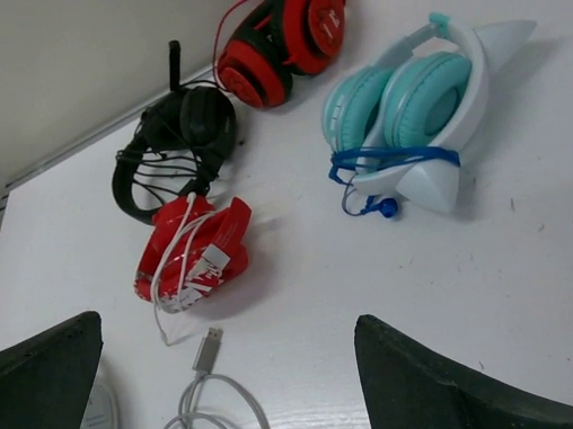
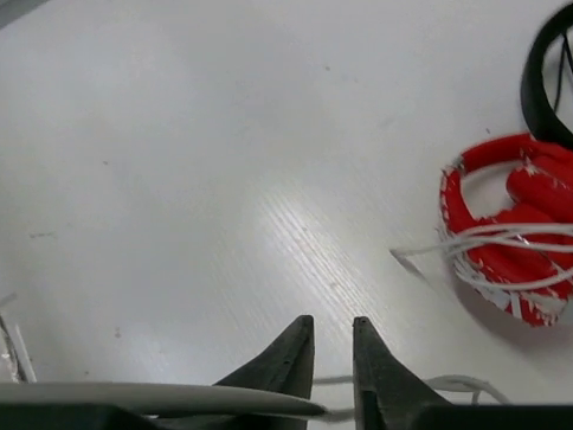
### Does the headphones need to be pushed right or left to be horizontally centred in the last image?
left

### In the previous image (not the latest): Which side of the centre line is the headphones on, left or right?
left

